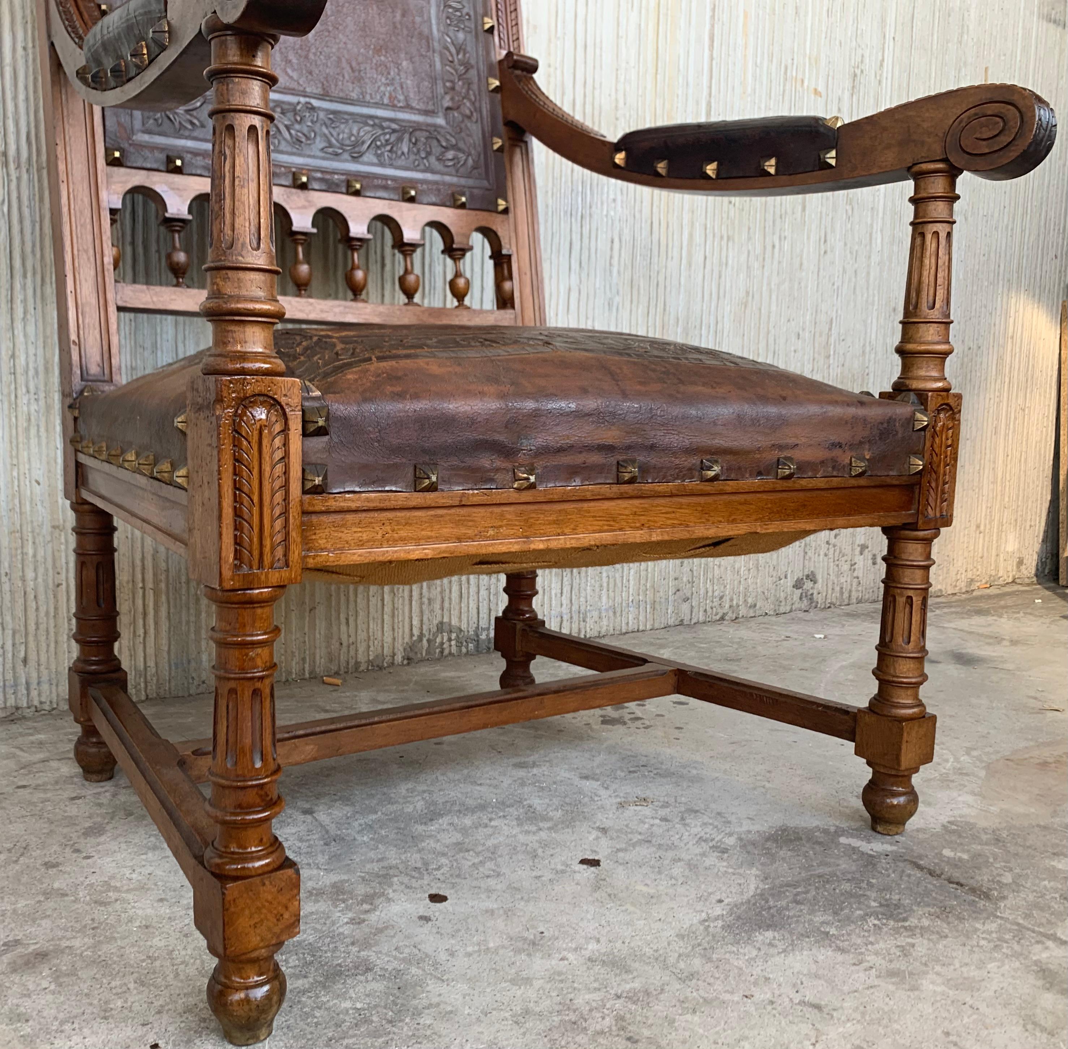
What width must the gripper clear to close on the wooden armrest @ (799, 142)?
=> 6.4 cm
What's the distance from my viewpoint to the bun foot @ (247, 997)?
=> 109.2 cm
Can u tell how long the wooden post of chair @ (247, 531) is
=> 65.7 cm
Planning a pinch grasp on the wooden post of chair @ (247, 531): how wide is it?
=> 6.8 cm
Any idea how wide the bun foot @ (247, 997) is?
=> 5.1 cm
